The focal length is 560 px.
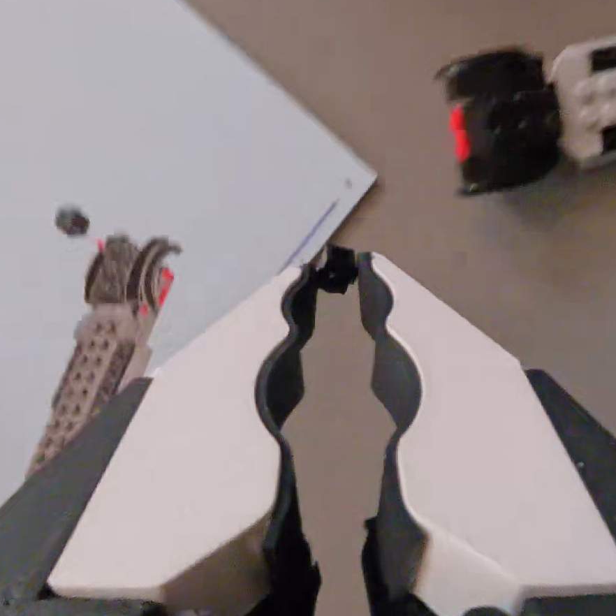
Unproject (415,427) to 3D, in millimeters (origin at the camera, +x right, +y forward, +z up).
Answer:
(17, 83, -18)

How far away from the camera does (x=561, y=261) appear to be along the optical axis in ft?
0.633

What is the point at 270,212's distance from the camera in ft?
0.576

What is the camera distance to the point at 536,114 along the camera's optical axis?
16.3cm

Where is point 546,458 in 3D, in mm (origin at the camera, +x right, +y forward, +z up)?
(34, 77, -21)

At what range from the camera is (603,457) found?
7.7 centimetres

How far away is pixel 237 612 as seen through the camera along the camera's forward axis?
7.1 centimetres

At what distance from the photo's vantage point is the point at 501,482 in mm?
74

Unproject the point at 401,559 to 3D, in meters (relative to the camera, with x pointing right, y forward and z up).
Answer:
(0.013, 0.071, -0.033)

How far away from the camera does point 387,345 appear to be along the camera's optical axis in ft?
0.346

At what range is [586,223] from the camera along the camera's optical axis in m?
0.193

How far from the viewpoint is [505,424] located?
0.273 feet

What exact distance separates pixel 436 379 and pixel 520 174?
0.099m
